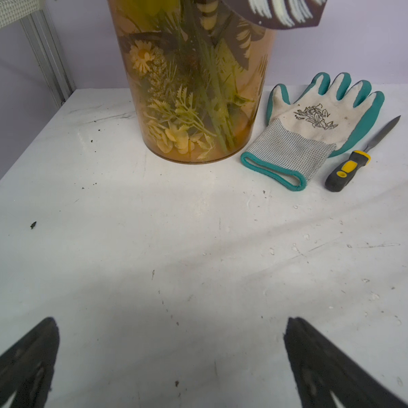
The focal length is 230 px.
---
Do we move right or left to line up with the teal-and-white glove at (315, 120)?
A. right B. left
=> A
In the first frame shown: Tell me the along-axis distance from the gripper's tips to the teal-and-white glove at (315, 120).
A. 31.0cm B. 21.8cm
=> B
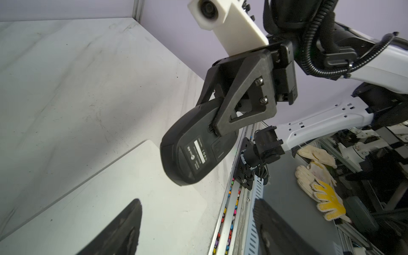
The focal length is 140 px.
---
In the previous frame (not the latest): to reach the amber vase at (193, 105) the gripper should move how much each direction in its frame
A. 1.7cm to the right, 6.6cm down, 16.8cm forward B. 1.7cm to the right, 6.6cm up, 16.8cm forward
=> B
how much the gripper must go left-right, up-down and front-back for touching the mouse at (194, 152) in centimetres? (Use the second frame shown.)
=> 0.5cm to the left, 1.3cm up, 3.8cm forward
